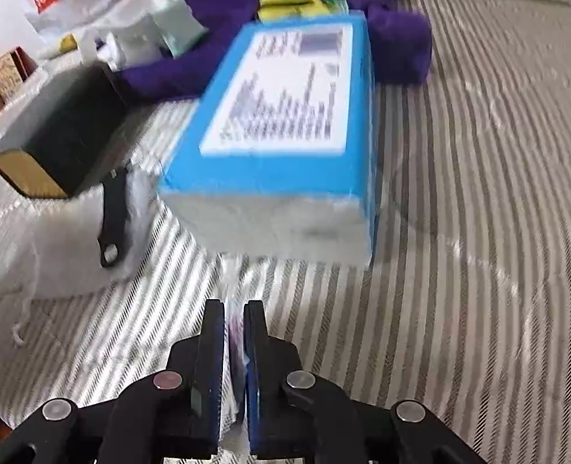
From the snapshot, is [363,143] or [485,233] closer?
[363,143]

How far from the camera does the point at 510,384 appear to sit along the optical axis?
12.6 centimetres

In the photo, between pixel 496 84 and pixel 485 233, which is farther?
pixel 496 84

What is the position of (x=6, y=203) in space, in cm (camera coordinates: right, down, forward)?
(-28.2, -2.8, 28.0)

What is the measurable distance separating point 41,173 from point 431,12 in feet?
1.305

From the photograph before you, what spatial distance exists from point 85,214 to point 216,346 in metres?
0.201

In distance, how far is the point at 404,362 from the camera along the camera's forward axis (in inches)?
5.67

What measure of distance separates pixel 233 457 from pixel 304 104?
0.533ft

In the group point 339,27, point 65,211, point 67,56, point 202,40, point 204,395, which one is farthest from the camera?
point 67,56

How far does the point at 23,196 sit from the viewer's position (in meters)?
0.267

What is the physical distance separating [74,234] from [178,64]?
16.0 cm

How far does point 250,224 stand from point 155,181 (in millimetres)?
118

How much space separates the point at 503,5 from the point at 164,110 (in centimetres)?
39.6

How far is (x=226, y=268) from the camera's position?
188 mm

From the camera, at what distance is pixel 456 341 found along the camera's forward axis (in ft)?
0.469

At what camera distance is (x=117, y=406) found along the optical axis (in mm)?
63

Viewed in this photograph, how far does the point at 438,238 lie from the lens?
0.171m

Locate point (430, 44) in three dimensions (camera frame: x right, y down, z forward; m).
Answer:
(0.105, -0.127, 0.209)

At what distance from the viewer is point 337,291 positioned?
0.168 metres

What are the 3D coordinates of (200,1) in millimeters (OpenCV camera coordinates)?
(-101, -300, 382)

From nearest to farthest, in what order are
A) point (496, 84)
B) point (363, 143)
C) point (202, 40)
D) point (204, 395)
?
point (204, 395), point (363, 143), point (496, 84), point (202, 40)

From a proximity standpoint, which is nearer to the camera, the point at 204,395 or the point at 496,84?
the point at 204,395

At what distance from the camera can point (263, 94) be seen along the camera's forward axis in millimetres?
165
